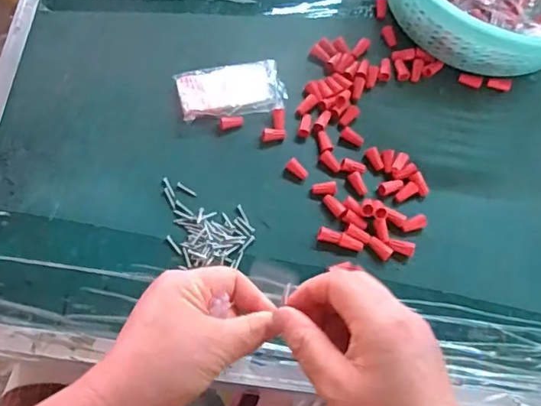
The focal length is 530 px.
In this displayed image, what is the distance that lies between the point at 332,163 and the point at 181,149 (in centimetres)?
14.5

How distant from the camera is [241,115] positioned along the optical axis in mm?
513

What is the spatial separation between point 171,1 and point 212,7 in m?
0.045

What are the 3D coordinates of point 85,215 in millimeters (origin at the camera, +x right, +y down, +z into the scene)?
(-169, 11, 467)

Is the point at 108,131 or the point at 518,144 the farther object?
the point at 518,144

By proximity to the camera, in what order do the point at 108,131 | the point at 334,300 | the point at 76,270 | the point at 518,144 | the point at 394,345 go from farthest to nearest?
the point at 518,144, the point at 108,131, the point at 76,270, the point at 334,300, the point at 394,345

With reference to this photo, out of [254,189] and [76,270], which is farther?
[254,189]

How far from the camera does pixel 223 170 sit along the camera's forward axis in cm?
50.0

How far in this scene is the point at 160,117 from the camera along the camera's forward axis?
50.7cm

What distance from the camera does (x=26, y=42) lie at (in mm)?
524

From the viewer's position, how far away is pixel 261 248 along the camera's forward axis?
47.8cm

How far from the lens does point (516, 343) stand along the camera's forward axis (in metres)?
0.485

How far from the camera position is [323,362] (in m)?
0.304

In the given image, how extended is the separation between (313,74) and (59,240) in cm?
29.9

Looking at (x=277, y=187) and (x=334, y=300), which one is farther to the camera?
(x=277, y=187)

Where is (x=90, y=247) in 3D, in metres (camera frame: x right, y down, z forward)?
(-0.159, 0.039, 0.454)

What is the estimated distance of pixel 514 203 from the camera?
0.530m

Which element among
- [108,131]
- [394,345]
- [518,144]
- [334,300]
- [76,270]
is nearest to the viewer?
[394,345]

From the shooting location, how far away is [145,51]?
529 mm

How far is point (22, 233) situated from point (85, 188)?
0.068 meters

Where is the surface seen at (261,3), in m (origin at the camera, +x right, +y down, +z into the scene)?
(-0.011, -0.221, 0.576)

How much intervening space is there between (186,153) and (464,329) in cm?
29.2

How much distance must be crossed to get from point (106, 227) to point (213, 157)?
12.0 centimetres
